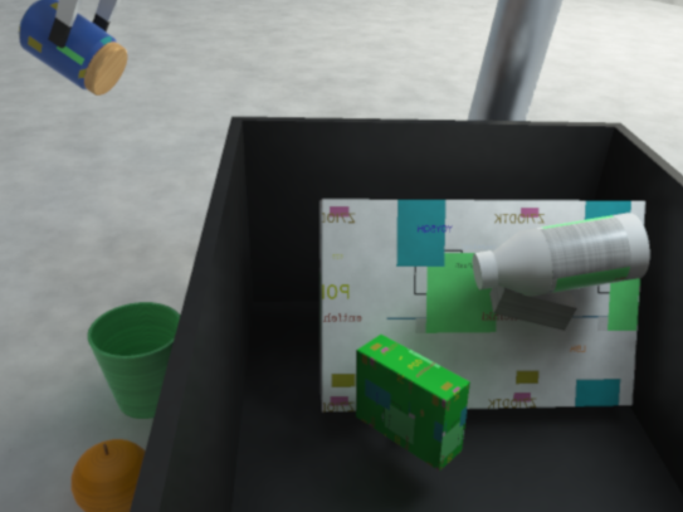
Could you check which is nearer to the camera, the box at (411, 400) or the jar at (81, 52)?
(a) the box (b) the jar
Answer:
(a)
In this image, which is closer: the block at (535, 307) or pixel (606, 193)?
(a) the block at (535, 307) (b) pixel (606, 193)
Answer:
(a)
Give the depth of pixel (305, 505) relative to the camera.
(a) 505 millimeters (b) 130 millimeters (c) 322 millimeters (d) 205 millimeters
Answer:
(a)
How far away from the viewer does pixel (364, 279) sit?
(a) 322 millimeters (b) 555 millimeters
Answer:
(b)
What is the distance between the camera and pixel (444, 136)?
(a) 4709 millimeters (b) 1261 millimeters (c) 652 millimeters (d) 2437 millimeters
Answer:
(c)
What's the camera's distance to pixel (369, 481)?
(a) 312 millimeters (b) 892 millimeters (c) 527 millimeters
Answer:
(c)
How far away from the viewer does pixel (401, 206) sit?
(a) 553 millimeters (b) 970 millimeters
Answer:
(a)
depth of pixel (460, 82)
(a) 679 millimeters (b) 1548 millimeters (c) 1025 millimeters
Answer:
(b)
